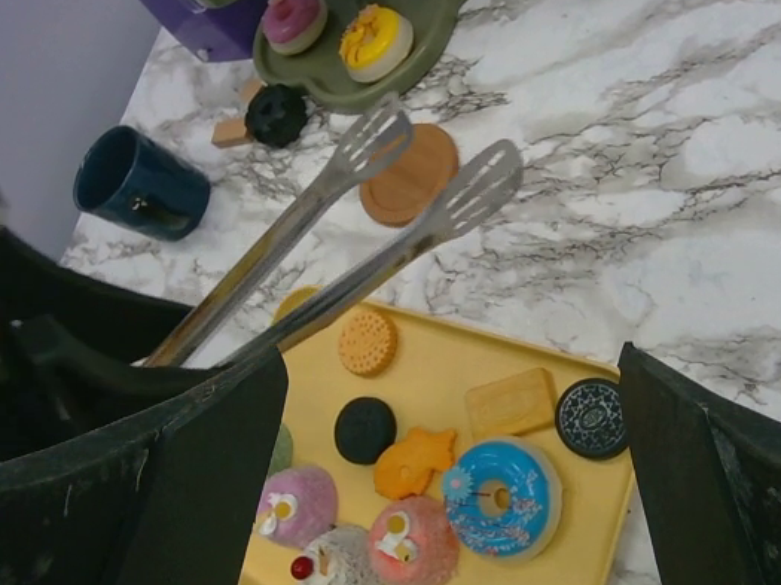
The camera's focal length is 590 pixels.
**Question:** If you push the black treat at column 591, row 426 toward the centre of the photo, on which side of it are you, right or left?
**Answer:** Right.

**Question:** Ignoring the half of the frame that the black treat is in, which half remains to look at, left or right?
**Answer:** Left.

